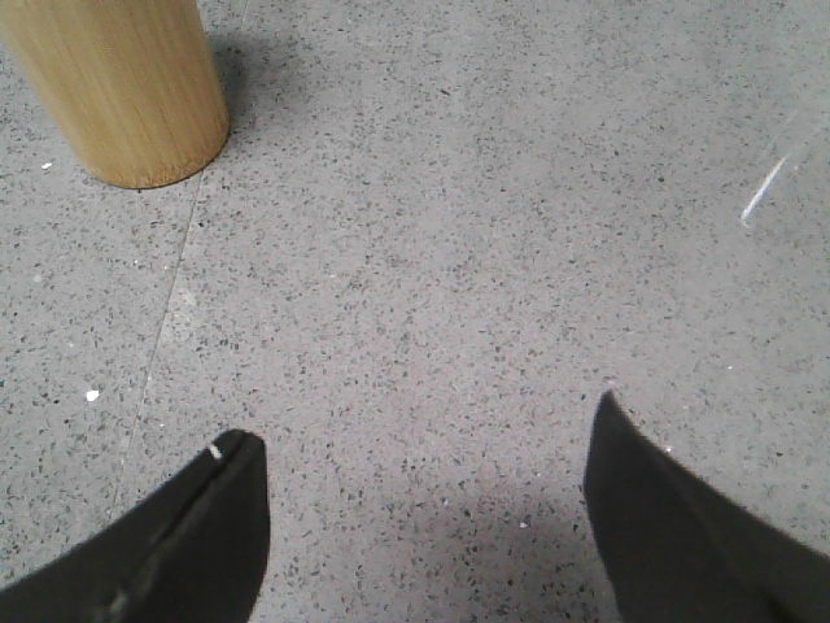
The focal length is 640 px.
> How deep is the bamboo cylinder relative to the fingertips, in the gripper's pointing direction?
17.9cm forward.
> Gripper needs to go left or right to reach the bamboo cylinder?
Easy: left.
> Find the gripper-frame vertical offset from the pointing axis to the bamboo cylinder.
6.4cm up.
